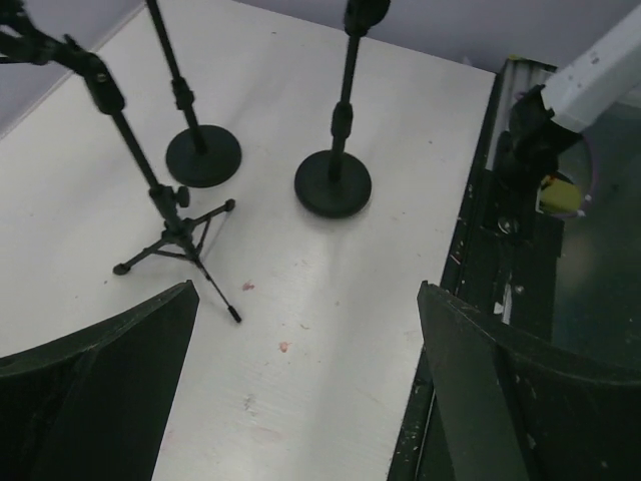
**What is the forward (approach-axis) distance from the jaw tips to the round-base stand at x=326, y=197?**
Around 32.0 cm forward.

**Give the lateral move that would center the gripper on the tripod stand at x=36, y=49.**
14.7 cm to the left, approximately.

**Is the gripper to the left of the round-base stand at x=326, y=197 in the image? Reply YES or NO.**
YES

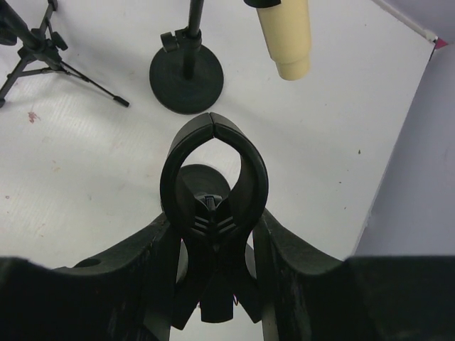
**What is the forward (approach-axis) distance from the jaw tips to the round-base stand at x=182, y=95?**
Around 28.6 cm forward.

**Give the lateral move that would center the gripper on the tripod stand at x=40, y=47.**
21.1 cm to the left, approximately.

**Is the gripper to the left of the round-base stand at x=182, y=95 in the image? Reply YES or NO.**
NO

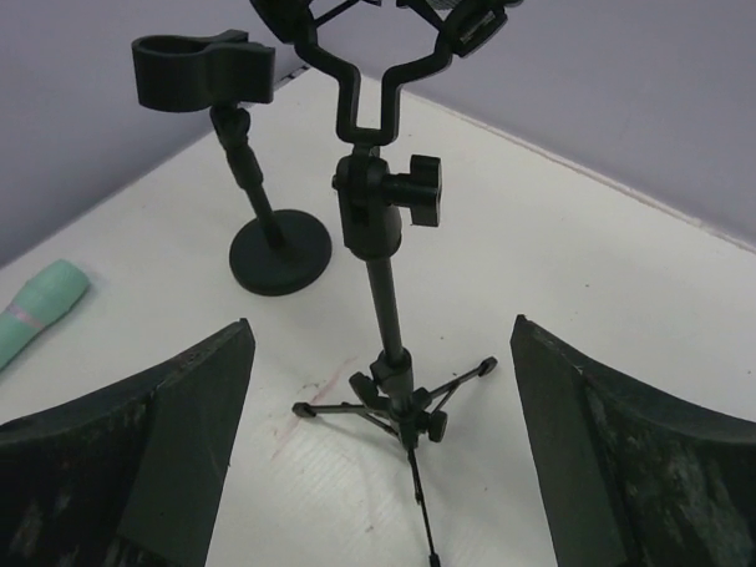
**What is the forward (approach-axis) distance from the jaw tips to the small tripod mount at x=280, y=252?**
Around 26.6 cm forward.

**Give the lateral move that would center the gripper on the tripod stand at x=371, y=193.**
0.4 cm to the left, approximately.

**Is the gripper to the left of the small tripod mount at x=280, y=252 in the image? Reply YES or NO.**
NO

